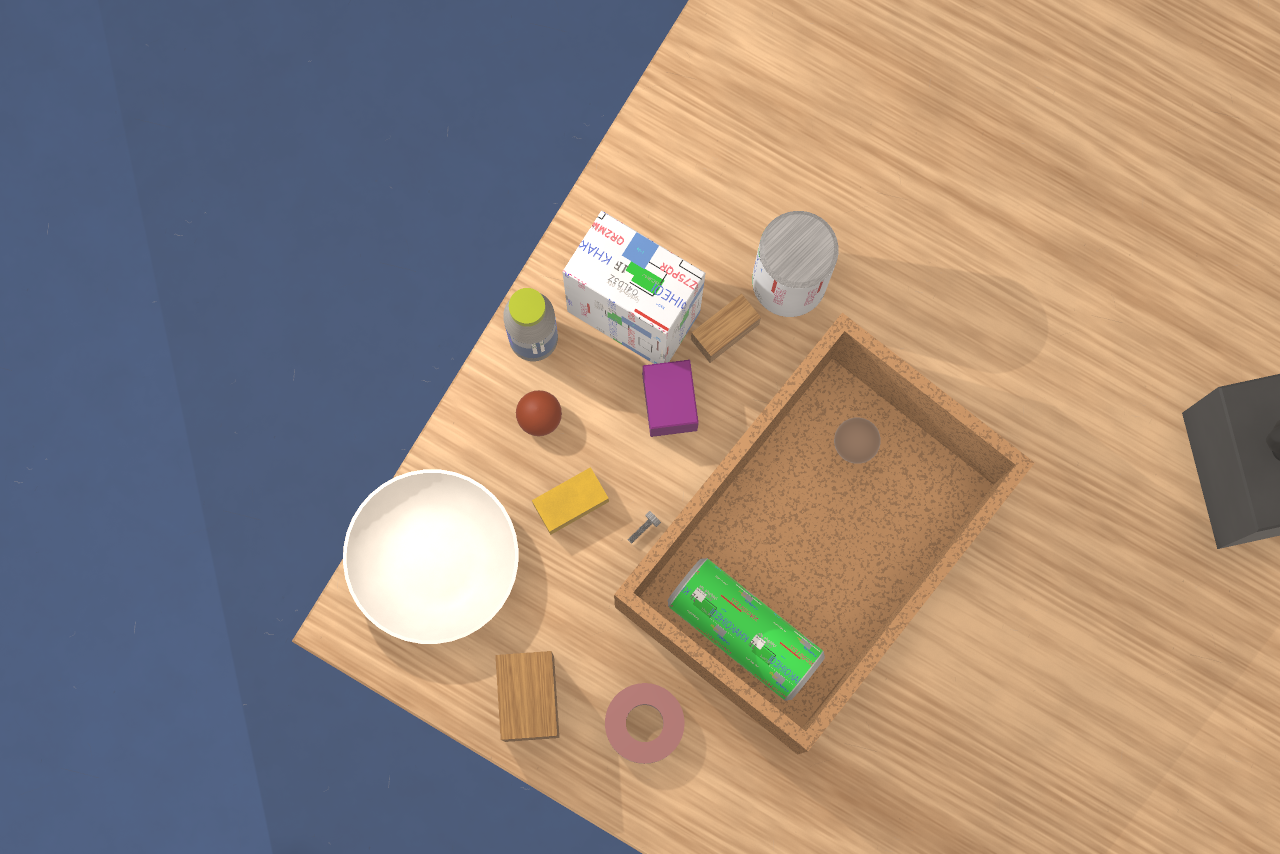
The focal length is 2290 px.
Q: Along the viewing direction, how far away is the block seen at x=570, y=501?
[1] 1.96 m [2] 3.31 m [3] 1.16 m [4] 0.69 m
A: 1
Q: Taking the surface at x=869, y=634 as the reference, how far behind it is the surface at x=556, y=811 in depth?
[1] 0.35 m [2] 0.55 m [3] 0.85 m
A: 3
Q: the camera and the bottle seen at x=530, y=325 more than 0.8 m apart?
[1] No [2] Yes
A: 2
